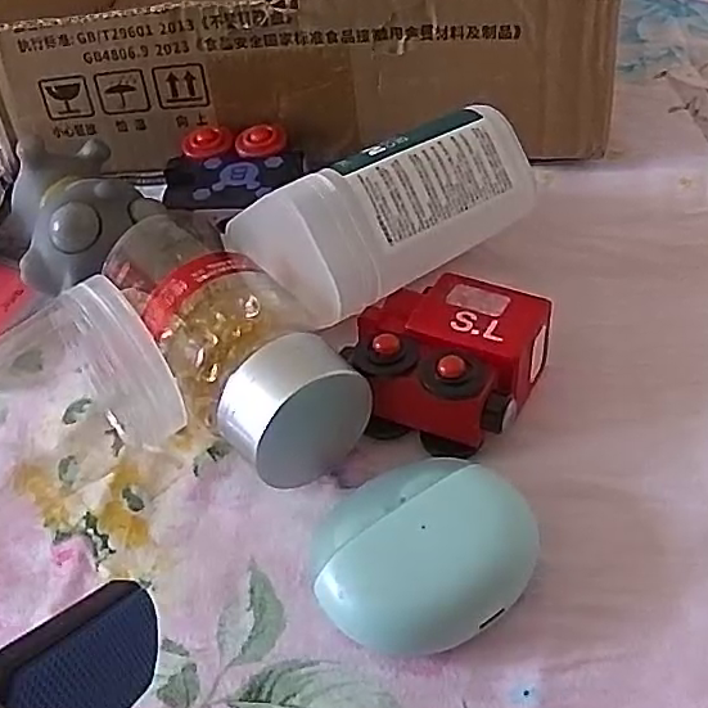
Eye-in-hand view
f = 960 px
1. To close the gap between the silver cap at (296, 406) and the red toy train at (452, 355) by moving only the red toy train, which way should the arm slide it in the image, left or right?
left
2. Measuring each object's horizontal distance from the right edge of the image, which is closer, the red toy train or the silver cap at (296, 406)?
the red toy train
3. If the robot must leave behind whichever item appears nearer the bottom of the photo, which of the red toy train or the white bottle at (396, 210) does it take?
the white bottle
